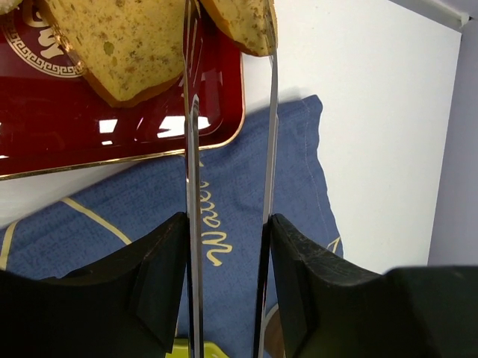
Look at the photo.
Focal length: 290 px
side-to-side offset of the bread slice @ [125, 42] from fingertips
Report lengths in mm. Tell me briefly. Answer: Relative to the jaws, the side-to-side position of the bread slice @ [125, 42] is 62mm left.
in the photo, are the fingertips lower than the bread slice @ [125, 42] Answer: Yes.
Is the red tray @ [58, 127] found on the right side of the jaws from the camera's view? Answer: No.
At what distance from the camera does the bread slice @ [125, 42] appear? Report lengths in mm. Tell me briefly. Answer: From the viewpoint of this photo, the bread slice @ [125, 42] is 171mm away.
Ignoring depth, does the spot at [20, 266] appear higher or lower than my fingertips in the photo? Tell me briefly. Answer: In the photo, the spot at [20, 266] appears lower than the fingertips.
